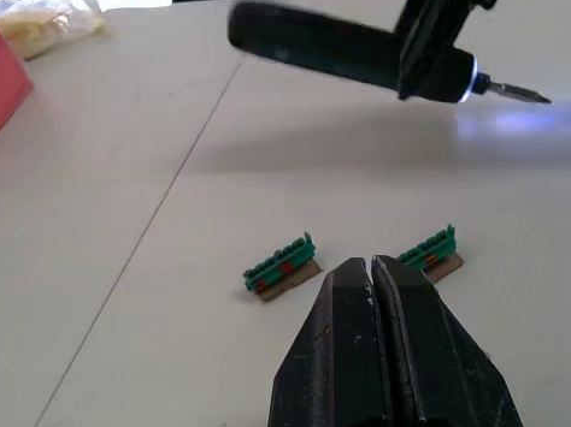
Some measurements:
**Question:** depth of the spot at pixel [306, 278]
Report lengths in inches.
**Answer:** 11.5in

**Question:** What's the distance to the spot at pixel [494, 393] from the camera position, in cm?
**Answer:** 6.0cm

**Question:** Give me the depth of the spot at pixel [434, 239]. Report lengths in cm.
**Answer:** 27.6cm

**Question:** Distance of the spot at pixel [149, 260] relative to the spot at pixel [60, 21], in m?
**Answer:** 0.439m

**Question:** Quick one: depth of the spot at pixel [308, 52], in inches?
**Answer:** 12.9in

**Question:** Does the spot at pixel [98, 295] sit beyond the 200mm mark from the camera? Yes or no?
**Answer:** yes

